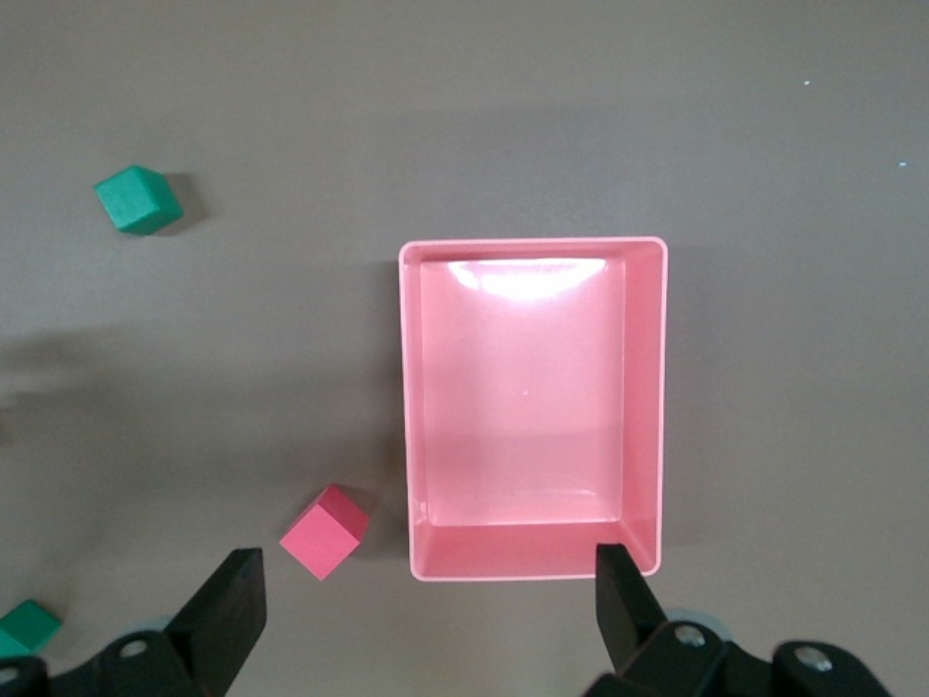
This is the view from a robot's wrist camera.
<question>Work out how far the pink tray @ (533, 337) is from the green cube @ (137, 196).</question>
<answer>42.0 centimeters</answer>
<question>Is the green cube @ (137, 196) small enough across to fit a 5 centimeters opening?</question>
<answer>no</answer>
<question>Work out how far the pink tray is from the camera's viewpoint.</question>
<answer>60.6 centimeters</answer>
<question>Give the depth of the green cube @ (137, 196) relative to the camera.</question>
<answer>54.2 centimeters</answer>
